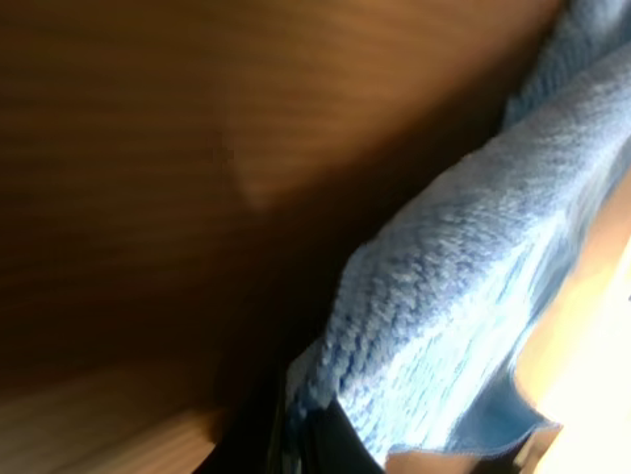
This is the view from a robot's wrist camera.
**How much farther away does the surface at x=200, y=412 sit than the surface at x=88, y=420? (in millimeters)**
The surface at x=200, y=412 is farther by 21 millimeters.

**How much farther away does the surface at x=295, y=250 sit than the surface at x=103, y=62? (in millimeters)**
The surface at x=295, y=250 is farther by 42 millimeters.

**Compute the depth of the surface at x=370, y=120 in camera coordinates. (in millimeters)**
I'd say 97 millimeters.

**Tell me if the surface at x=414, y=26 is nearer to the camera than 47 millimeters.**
No

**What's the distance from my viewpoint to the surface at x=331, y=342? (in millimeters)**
Looks like 99 millimeters.

